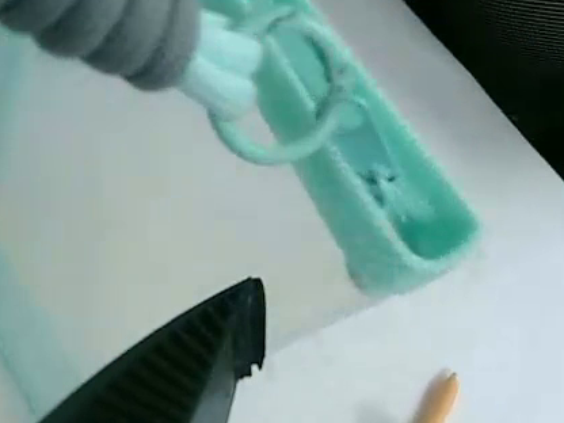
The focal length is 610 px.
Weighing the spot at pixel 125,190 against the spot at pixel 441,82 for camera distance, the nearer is the spot at pixel 125,190.
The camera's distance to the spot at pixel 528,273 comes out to 0.407 m.
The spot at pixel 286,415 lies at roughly 0.309 m from the camera.
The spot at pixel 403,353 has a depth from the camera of 0.348 m.
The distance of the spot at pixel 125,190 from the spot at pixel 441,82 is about 0.242 m.
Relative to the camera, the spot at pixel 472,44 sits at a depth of 0.481 m.
